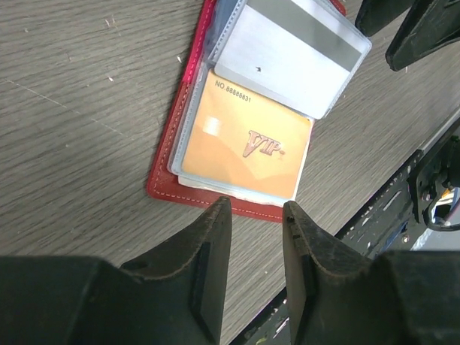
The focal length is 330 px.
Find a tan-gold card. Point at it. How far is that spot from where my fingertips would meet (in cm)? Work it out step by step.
Where the fingertips would meet: at (255, 205), depth ≈ 14.9 cm
Tan-gold card: at (248, 141), depth ≈ 18.2 cm
Forward = object depth - fingertip depth = 18.2 - 14.9 = 3.3 cm
Right of the fingertips ≈ -0.4 cm
Down from the fingertips ≈ -3.2 cm
Straight-line distance = √(forward² + right² + down²) = √(3.3² + (-0.4)² + (-3.2)²) = 4.6 cm
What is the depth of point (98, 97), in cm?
13.5
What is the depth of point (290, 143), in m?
0.205
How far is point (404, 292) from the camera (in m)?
0.032
